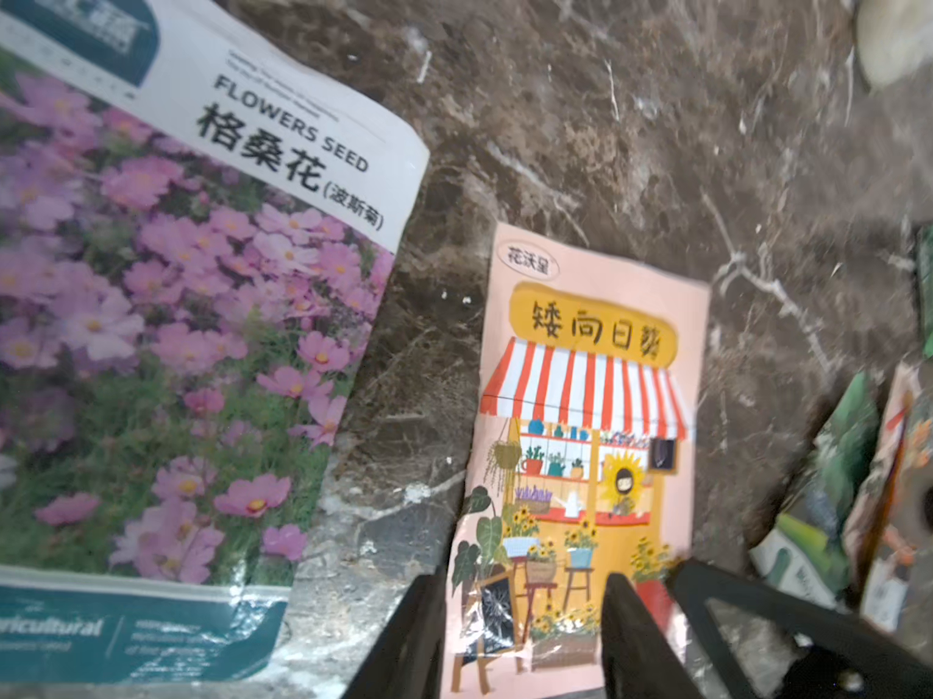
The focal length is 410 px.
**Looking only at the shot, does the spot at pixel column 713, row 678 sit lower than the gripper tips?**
yep

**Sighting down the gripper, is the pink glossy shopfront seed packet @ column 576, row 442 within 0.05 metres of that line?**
yep

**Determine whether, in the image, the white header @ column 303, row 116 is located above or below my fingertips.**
above

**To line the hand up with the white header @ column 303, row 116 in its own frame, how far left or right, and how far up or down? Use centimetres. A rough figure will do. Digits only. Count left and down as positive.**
[6, -9]

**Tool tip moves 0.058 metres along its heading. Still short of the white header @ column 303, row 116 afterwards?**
yep

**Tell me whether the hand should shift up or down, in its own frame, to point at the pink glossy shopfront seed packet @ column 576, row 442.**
down

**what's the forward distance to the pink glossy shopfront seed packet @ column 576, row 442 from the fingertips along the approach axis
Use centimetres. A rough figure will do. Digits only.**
8

